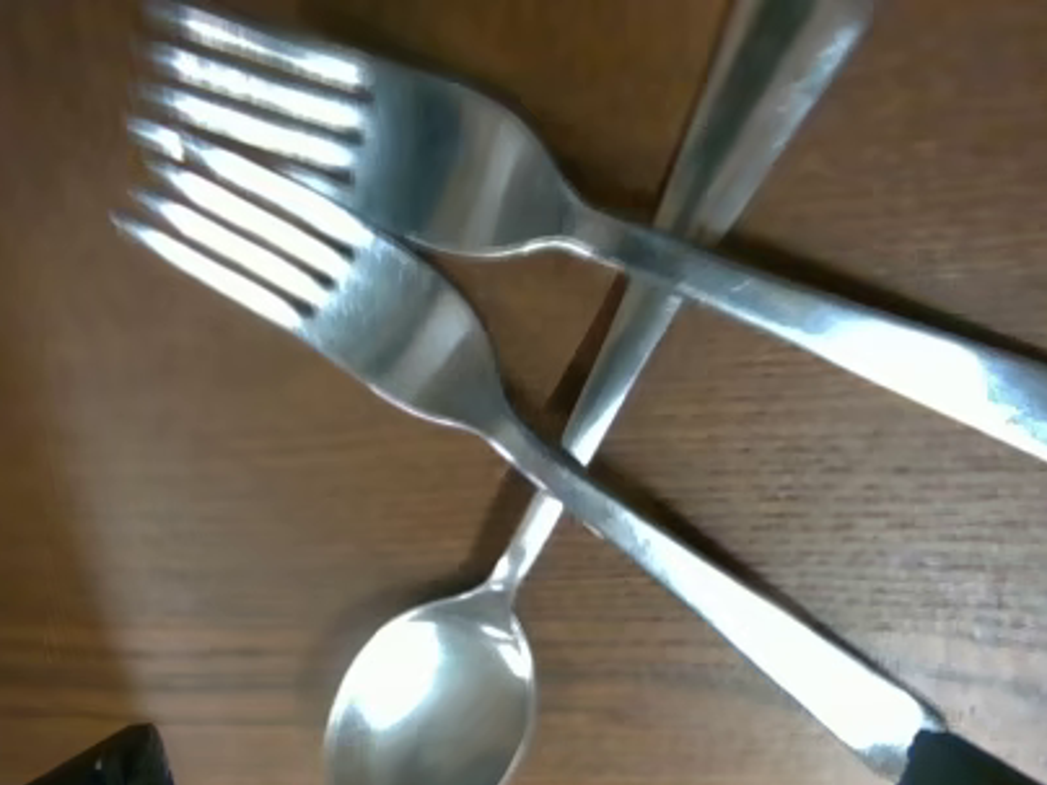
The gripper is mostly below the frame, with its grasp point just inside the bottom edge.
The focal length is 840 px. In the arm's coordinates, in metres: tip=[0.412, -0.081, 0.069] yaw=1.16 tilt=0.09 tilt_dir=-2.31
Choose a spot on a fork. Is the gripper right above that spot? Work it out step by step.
Fork: at (405, 146)
Where the gripper would land: (570, 490)
Error right in the picture ≈ -0.029 m
Error up in the picture ≈ 0.064 m
Picture right, in the arm's axes = (cos(yaw), sin(yaw)) = (cos(1.16), sin(1.16)) = (0.399, 0.917)
Picture up, in the arm's axes = (-sin(yaw), cos(yaw)) = (-0.917, 0.399)
Move = error right * picture right + error up * picture up = -0.029 * (0.399, 0.917) + 0.064 * (-0.917, 0.399) = (-0.070, -0.001) m
Goal = tip + move = (0.412, -0.081) + (-0.070, -0.001) = (0.342, -0.082) m
Distance to move = sqrt((-0.070)^2 + (-0.001)^2) = 0.070 m
Lined up (within 0.02 m)? 0.070 >= 0.02, so no
